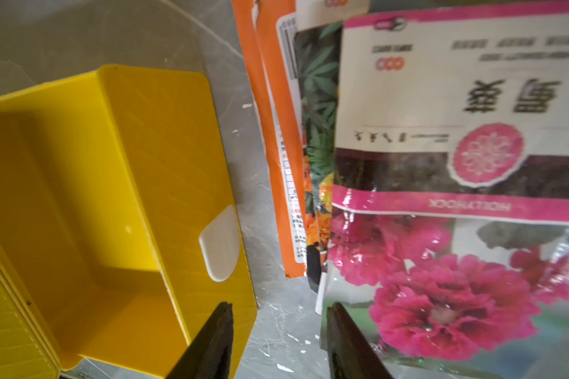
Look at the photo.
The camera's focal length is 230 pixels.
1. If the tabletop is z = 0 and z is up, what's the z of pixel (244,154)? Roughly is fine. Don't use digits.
zero centimetres
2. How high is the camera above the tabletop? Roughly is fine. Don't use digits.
thirteen centimetres
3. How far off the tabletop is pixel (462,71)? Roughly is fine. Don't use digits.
three centimetres
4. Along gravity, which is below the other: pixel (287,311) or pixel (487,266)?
pixel (287,311)
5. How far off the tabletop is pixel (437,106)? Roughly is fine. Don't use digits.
three centimetres
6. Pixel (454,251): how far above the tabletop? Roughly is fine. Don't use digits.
three centimetres
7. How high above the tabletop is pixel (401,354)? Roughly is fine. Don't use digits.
three centimetres
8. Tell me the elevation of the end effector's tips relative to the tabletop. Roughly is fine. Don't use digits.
seven centimetres
